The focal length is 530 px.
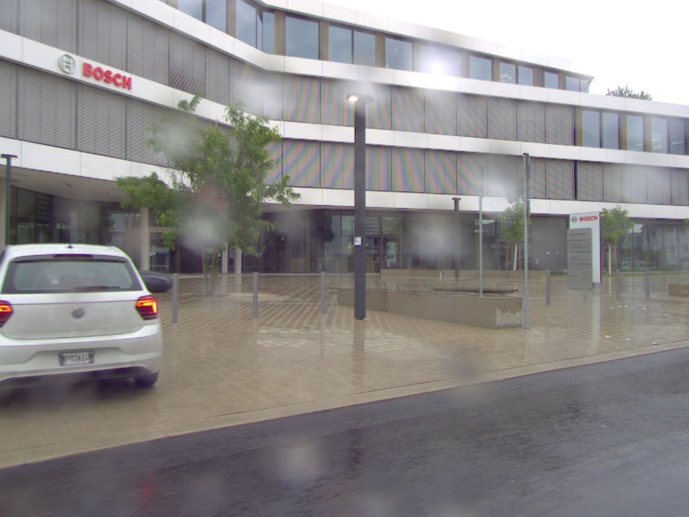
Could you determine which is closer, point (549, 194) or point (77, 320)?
point (77, 320)

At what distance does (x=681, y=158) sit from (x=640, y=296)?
36992 mm

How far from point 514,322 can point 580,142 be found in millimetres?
38904

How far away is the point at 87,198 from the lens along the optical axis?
106ft

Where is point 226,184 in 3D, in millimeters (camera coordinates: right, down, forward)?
(-3427, -2059, 14981)

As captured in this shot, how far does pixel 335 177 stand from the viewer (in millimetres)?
36574

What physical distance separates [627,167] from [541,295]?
3622 centimetres

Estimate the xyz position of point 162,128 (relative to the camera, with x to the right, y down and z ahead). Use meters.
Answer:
(-5.62, -3.88, 15.81)

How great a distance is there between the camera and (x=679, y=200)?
49035 mm

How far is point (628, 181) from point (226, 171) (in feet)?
135

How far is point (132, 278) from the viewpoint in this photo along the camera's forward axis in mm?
4921

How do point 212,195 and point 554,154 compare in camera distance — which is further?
point 554,154

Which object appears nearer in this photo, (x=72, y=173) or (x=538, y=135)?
(x=72, y=173)

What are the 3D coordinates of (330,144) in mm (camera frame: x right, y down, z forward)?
(-1065, -7518, 36264)

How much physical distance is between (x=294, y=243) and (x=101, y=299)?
131 feet

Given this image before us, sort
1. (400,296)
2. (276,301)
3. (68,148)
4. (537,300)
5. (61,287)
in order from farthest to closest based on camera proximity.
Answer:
1. (68,148)
2. (537,300)
3. (276,301)
4. (400,296)
5. (61,287)

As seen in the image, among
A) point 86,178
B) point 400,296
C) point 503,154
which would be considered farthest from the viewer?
point 503,154

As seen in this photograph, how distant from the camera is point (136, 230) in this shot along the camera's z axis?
33016mm

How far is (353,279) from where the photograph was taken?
1117 centimetres

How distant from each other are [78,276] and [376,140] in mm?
34089

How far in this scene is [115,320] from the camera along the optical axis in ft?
15.4

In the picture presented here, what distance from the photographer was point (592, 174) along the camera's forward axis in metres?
45.6

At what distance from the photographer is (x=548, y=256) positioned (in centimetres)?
4494
